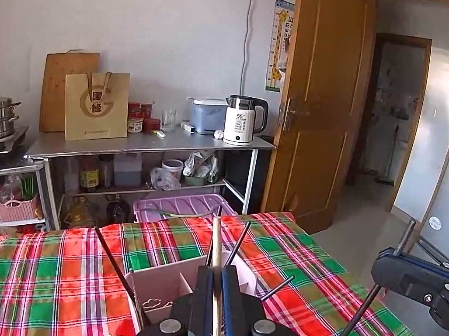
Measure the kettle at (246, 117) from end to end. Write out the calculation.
Actual size ≈ 23.9 cm
Edges: (244, 145), (248, 96)
Size in the image = √((248 − 244)² + (145 − 96)²) = 49 px
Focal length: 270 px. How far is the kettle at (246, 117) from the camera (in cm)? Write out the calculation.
Distance from the camera = focal length × actual size / size in the image = 270 × 23.9 / 49 = 131.7 cm
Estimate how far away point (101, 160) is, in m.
1.36
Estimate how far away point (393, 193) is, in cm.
258.0
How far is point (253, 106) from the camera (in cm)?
123.2
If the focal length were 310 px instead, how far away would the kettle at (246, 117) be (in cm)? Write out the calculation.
Distance from the camera = focal length × actual size / size in the image = 310 × 23.9 / 49 = 151.2 cm
